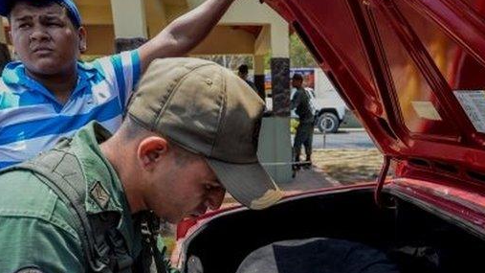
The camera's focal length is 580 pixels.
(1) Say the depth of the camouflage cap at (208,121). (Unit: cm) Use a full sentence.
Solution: Measured from the camera, the camouflage cap at (208,121) is 86 cm away.
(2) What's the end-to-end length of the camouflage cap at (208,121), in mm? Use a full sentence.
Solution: The true length of the camouflage cap at (208,121), not its pixel size, is 279 mm.
